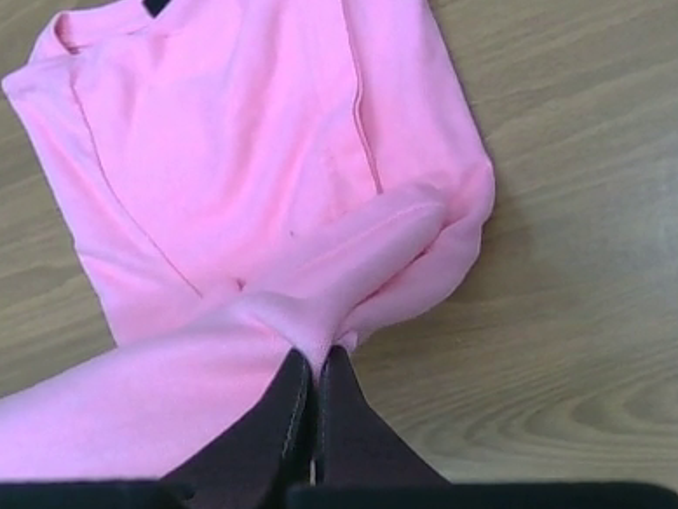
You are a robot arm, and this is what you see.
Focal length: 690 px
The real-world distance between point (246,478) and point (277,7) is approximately 30 centimetres.
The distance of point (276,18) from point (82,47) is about 13 centimetres.
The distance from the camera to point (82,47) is 40 centimetres.
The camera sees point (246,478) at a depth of 8 centimetres.
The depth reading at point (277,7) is 34 centimetres.
